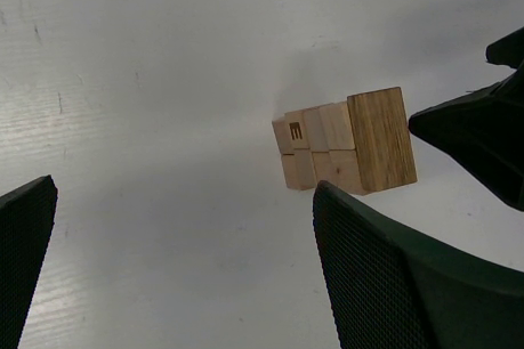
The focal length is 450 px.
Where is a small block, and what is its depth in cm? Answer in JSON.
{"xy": [333, 114], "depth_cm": 28.7}
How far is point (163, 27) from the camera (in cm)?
37.5
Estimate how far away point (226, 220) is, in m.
0.380
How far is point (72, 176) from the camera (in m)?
0.354
